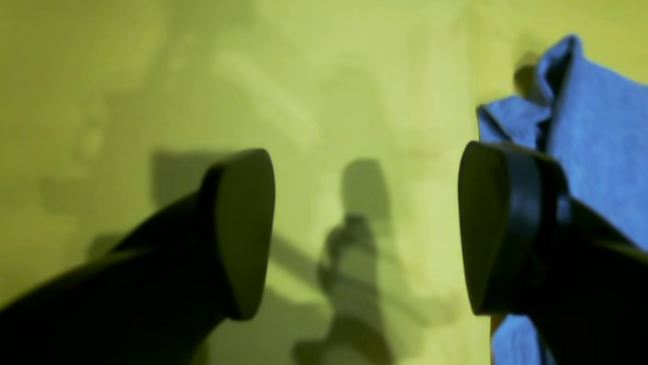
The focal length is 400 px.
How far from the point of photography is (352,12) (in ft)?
0.762

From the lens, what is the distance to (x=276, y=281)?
0.188 m

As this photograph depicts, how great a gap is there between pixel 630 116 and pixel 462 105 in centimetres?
10.9

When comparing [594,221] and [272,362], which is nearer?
[594,221]

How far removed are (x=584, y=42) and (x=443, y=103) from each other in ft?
0.349

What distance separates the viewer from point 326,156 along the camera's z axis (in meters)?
0.206

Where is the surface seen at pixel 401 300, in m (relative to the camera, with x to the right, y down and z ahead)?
(0.037, 0.057, 0.183)

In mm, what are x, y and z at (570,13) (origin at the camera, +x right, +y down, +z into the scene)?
(155, -107, 237)

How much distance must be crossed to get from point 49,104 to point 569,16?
11.64 inches

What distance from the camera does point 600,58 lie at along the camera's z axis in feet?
0.757

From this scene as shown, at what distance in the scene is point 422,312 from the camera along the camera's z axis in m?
0.182

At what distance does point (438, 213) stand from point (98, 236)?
161mm

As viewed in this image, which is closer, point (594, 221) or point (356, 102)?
point (594, 221)

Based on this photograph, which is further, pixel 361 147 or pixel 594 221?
pixel 361 147

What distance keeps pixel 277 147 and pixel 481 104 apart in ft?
0.374

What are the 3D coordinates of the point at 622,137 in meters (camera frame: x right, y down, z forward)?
(0.176, -0.027, 0.215)

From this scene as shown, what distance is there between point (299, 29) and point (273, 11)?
0.71 inches

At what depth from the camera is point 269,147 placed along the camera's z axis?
20.7 cm

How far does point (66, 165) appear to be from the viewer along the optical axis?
0.205 meters

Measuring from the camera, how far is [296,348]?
179mm

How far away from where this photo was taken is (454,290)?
185mm
